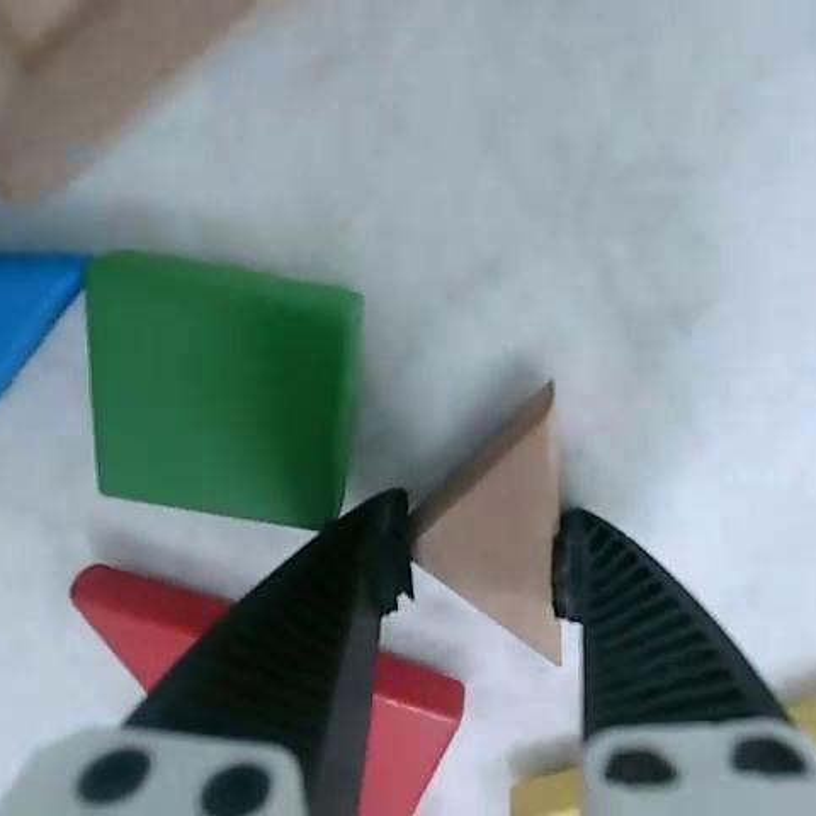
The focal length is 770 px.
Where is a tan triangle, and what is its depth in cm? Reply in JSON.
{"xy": [500, 527], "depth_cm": 11.6}
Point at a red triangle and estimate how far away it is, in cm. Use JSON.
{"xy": [396, 696], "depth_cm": 13.9}
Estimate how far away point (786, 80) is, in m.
0.099
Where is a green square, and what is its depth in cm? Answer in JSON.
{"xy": [218, 388], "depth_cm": 11.4}
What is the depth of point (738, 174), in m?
0.104
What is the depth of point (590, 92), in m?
0.099
